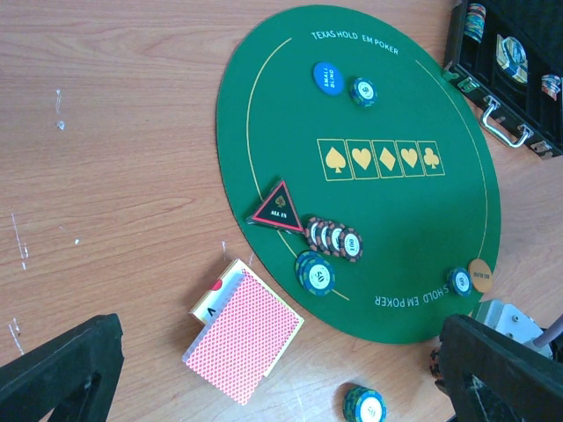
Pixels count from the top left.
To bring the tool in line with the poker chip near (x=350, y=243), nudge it right.
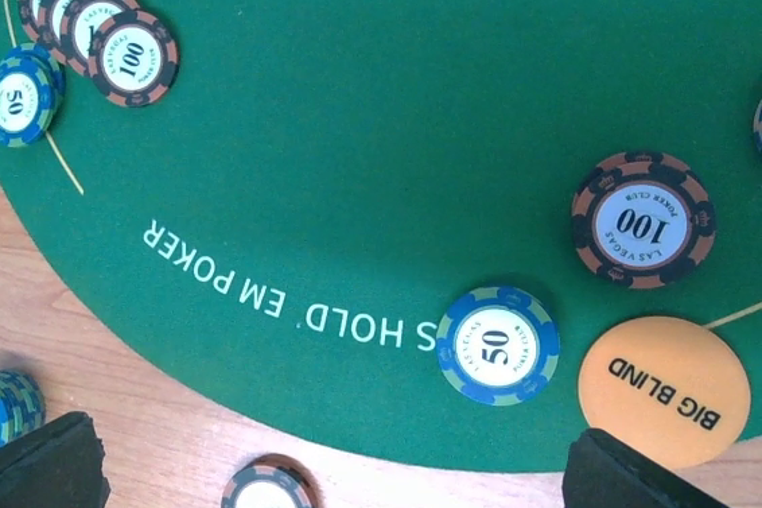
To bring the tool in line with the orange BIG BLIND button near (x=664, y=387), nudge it right.
